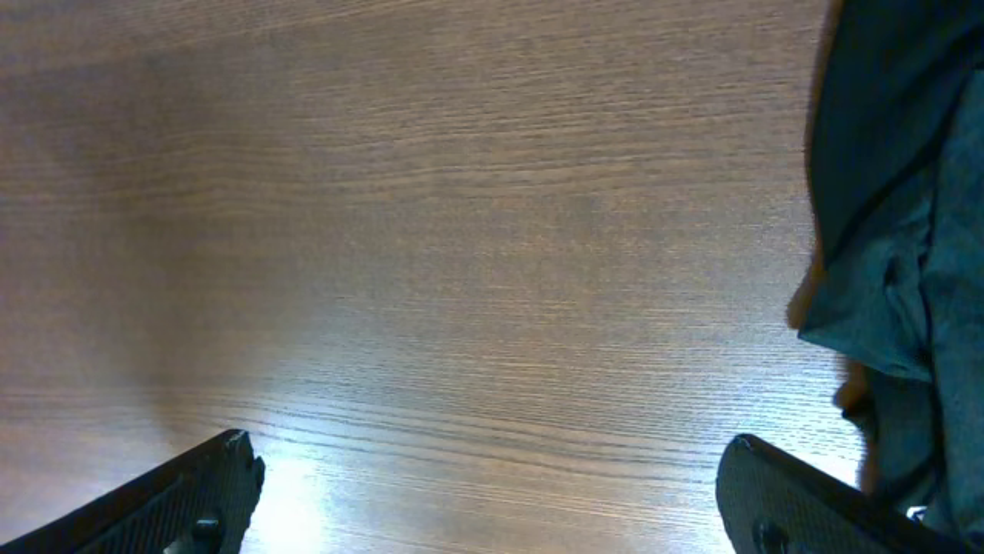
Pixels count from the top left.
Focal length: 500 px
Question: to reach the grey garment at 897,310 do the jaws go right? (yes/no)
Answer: Yes

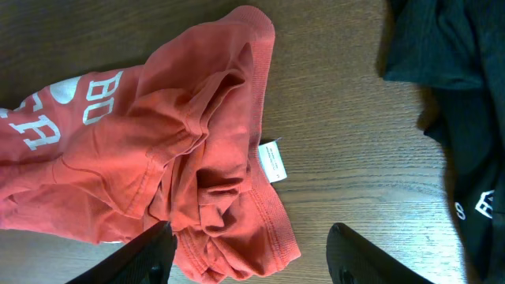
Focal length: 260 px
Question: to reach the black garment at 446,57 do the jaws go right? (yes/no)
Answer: Yes

